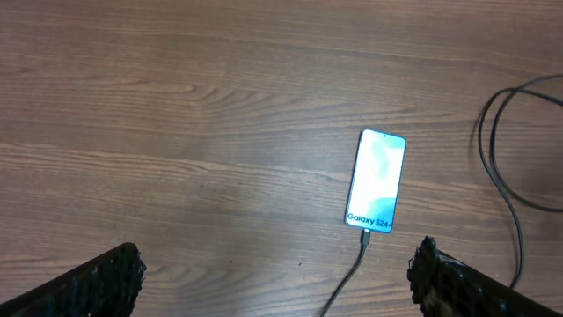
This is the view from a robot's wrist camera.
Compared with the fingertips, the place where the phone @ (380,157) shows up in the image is higher.
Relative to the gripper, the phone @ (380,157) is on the right.
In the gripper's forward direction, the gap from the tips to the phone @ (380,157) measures 0.343 m.
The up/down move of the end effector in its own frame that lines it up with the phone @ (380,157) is 0.127 m down.
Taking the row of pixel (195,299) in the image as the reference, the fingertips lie above it.
